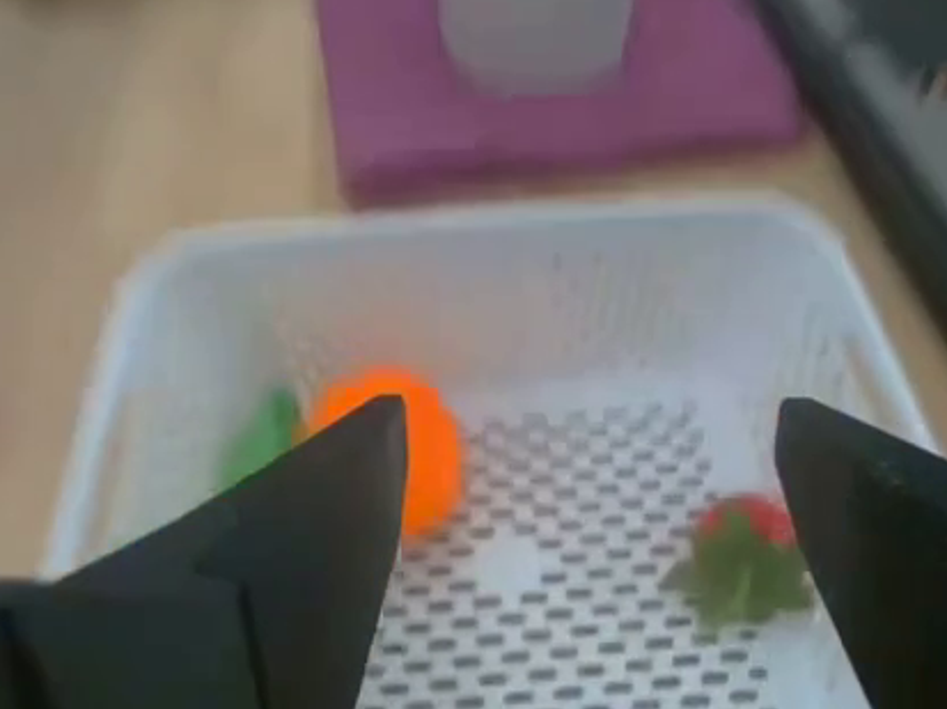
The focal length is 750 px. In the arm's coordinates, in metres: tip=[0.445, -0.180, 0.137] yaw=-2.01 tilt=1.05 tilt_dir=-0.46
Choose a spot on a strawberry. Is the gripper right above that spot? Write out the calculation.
Strawberry: pixel (741, 549)
Spot straight below the gripper: (530, 691)
Error right in the image ≈ 0.066 m
Error up in the image ≈ 0.036 m
Image right, in the arm's axes = (cos(yaw), sin(yaw)) = (cos(-2.01), sin(-2.01)) = (-0.425, -0.905)
Image up, in the arm's axes = (-sin(yaw), cos(yaw)) = (0.905, -0.425)
Move = error right × image right + error up × image up = 0.066 × (-0.425, -0.905) + 0.036 × (0.905, -0.425) = (0.005, -0.075) m
New position = tip + move = (0.445, -0.180) + (0.005, -0.075) = (0.450, -0.255) m
Distance to move = √(0.005² + (-0.075)²) = 0.075 m
Lined up (within 0.02 m)? 0.075 ≥ 0.02, so no
